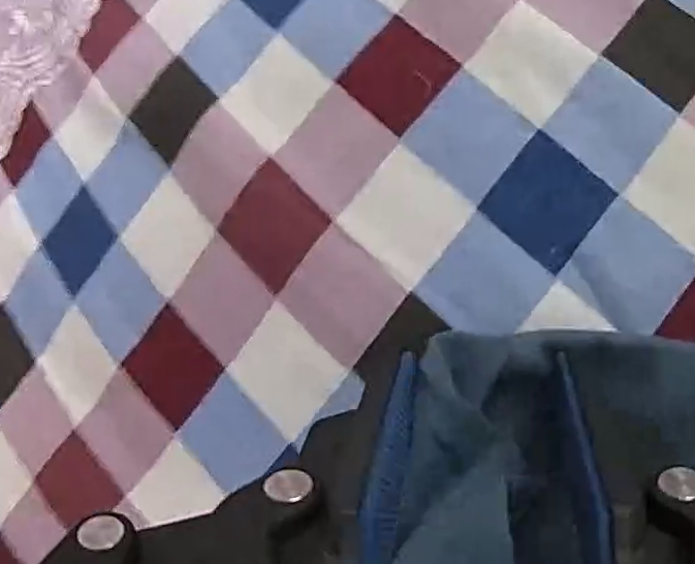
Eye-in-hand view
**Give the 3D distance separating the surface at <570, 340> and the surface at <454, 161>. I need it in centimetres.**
Best guess: 5.0 centimetres.

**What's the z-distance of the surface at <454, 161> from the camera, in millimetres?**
Estimated at 146 millimetres.

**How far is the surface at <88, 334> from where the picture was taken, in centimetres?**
I'd say 17.4 centimetres.

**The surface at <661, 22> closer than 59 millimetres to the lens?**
nope

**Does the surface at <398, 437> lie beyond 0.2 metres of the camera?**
nope

